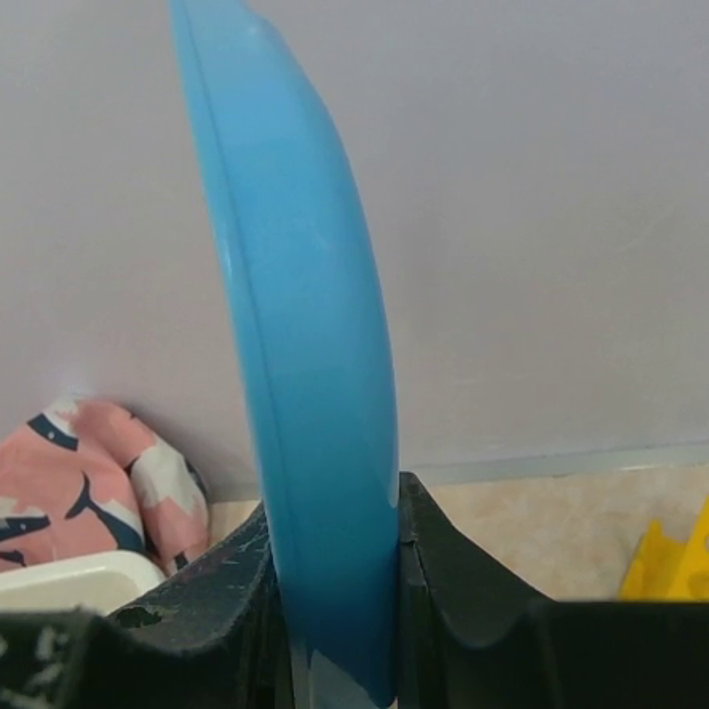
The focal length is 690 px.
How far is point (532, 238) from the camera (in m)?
0.47
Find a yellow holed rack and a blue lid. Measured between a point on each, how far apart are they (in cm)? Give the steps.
Yellow holed rack: pixel (695, 570), depth ~ 42.3 cm
Blue lid: pixel (286, 214), depth ~ 8.3 cm
Difference across the image ~ 24.8 cm
Depth difference = 42.3 - 8.3 = 34.0 cm
Total distance = sqrt(difference across the image**2 + depth difference**2) = sqrt(24.8**2 + 34.0**2) = 42.1 cm
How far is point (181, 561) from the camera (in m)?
0.58
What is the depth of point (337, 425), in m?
0.09
